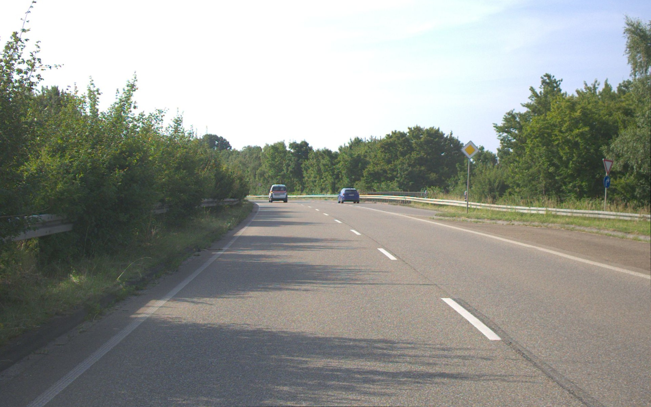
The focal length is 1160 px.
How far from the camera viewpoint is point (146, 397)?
8.25 meters

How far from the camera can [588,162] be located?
63.5 meters

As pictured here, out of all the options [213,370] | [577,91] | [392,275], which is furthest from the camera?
[577,91]

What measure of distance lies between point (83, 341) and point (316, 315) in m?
3.08

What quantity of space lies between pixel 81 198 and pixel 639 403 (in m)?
10.6

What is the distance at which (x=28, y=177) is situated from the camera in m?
10.7

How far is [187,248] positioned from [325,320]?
10146mm

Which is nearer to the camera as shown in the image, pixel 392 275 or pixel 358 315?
pixel 358 315

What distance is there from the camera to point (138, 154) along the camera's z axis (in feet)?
64.4

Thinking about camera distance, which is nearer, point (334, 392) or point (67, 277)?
point (334, 392)

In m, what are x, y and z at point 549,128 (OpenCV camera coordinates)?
(12.43, -3.86, 63.98)

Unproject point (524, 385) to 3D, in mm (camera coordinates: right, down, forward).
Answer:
(1511, 1388, 8748)

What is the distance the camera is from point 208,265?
20.9m

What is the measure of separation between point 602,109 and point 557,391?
5812 centimetres

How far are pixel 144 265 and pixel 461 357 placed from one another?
898cm

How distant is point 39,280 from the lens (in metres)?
14.7

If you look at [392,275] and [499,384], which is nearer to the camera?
[499,384]

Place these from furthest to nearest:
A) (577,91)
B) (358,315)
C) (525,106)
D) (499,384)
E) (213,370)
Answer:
(577,91)
(525,106)
(358,315)
(213,370)
(499,384)

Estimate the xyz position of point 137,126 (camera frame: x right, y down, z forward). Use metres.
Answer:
(-3.12, -1.22, 19.44)

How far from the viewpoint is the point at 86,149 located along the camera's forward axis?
17.6 m

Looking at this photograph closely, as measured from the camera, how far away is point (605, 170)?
63.7 m

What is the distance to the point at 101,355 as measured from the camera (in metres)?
10.1

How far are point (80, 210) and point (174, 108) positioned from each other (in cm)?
1329
